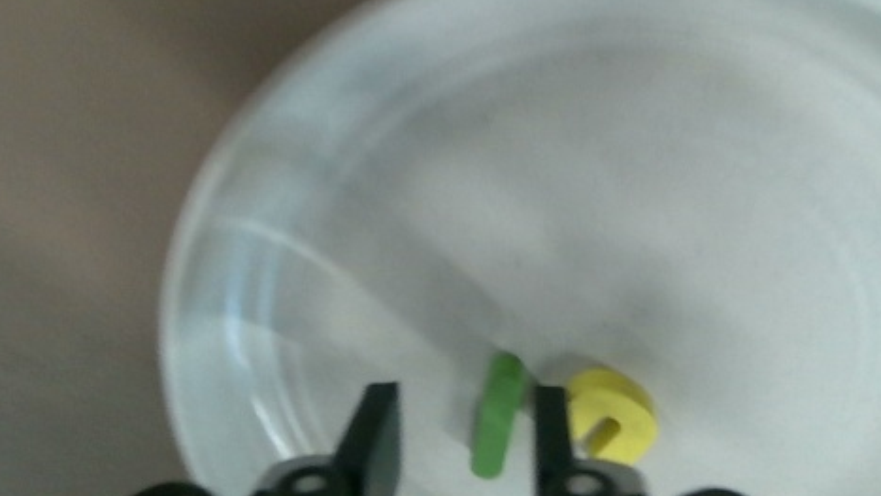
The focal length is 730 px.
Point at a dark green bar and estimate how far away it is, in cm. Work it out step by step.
Position in the image: (500, 413)
Endpoints: (478, 477), (514, 355)
Size in pixels = sqrt((514 - 478)^2 + (477 - 355)^2) = 127 px
True size ≈ 3.2 cm
Distance = focal length * true size / size in pixels = 730 * 3.2 / 127 = 18.4 cm
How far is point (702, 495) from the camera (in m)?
0.112
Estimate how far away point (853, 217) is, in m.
0.159
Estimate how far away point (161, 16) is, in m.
0.159
